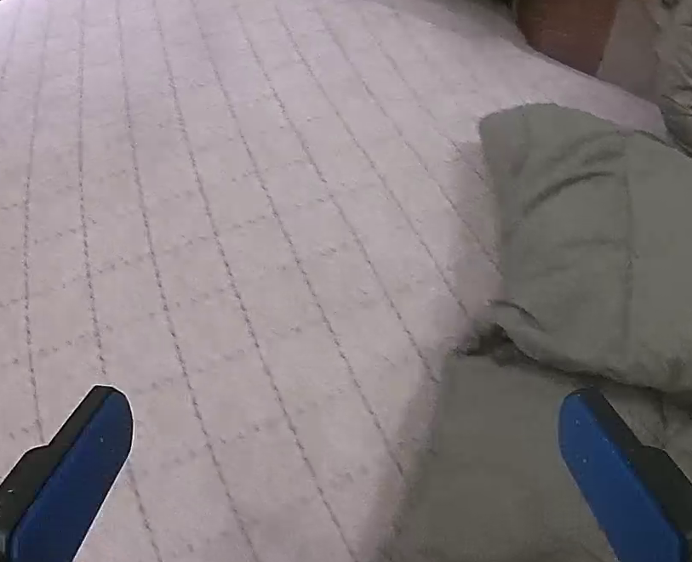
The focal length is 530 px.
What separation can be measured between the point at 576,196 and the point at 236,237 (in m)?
0.176

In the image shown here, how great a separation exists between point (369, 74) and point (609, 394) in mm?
291

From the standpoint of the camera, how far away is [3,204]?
258 mm

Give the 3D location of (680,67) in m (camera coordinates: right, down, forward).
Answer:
(0.259, -0.159, 0.319)

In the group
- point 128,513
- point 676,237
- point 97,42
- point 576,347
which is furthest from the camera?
point 97,42

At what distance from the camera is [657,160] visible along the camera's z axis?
27.5cm

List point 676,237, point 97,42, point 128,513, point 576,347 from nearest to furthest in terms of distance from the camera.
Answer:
point 128,513
point 576,347
point 676,237
point 97,42

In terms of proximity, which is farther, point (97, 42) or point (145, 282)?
point (97, 42)

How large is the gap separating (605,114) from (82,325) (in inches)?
17.92

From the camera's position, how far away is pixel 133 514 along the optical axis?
0.579 ft

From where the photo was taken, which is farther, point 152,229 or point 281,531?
point 152,229

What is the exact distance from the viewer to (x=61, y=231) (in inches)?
10.01

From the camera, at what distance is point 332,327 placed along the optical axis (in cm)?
24.4

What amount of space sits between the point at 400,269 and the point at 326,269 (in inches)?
1.53

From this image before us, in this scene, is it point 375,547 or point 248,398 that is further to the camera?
point 248,398

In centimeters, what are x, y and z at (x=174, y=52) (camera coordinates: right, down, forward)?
(-13.7, -17.9, 37.0)

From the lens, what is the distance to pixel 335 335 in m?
0.242

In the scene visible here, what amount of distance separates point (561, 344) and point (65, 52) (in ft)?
1.371

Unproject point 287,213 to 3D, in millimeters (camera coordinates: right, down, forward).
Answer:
(-32, -37, 283)

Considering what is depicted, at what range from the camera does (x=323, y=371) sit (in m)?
0.230

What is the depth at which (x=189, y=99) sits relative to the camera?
13.24 inches

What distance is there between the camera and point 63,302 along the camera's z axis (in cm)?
22.8

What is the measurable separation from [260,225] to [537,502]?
0.629 ft
